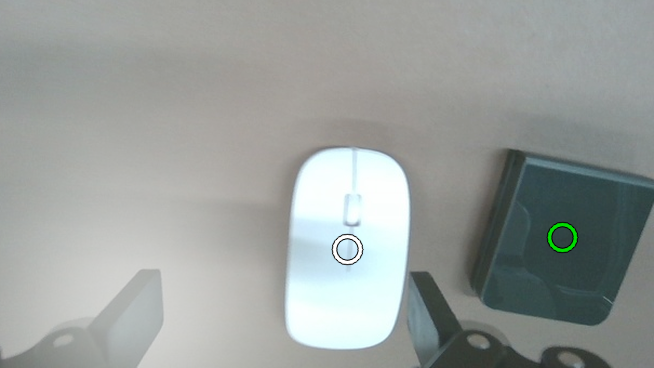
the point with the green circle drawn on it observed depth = 21.1 centimetres
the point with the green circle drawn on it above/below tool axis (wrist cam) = up by 0.8 centimetres
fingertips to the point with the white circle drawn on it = right by 2.7 centimetres / up by 0.8 centimetres / forward by 3.1 centimetres
